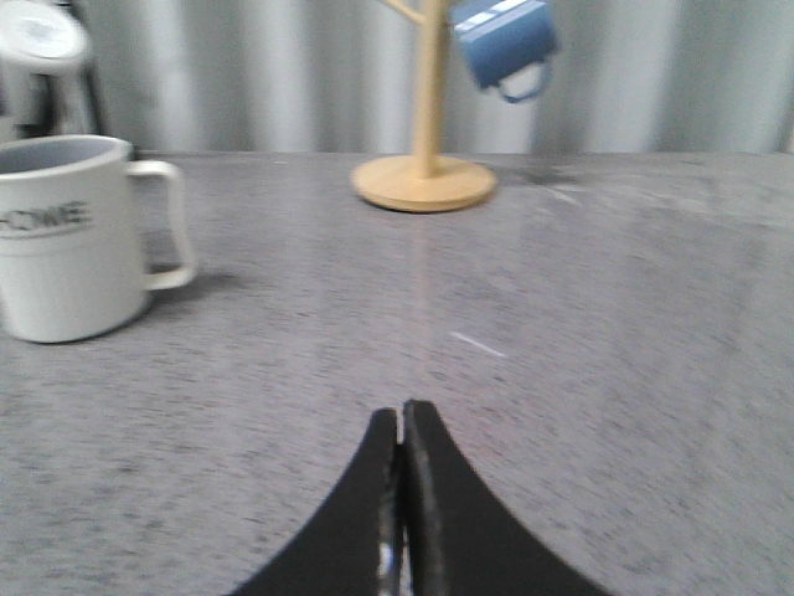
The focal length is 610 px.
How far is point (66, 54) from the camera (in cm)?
50.1
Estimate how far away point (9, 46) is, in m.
0.484
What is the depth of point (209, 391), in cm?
28.7
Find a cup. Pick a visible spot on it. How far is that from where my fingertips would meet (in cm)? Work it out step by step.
Where the fingertips would meet: pixel (405, 450), depth ≈ 11.7 cm
Cup: pixel (76, 279), depth ≈ 31.7 cm
Ahead = object depth - fingertip depth = 31.7 - 11.7 = 20.0 cm
Right of the fingertips ≈ -16.9 cm
Down from the fingertips ≈ -3.5 cm
Distance = √(ahead² + right² + down²) = √(20.0² + (-16.9)² + (-3.5)²) = 26.4 cm
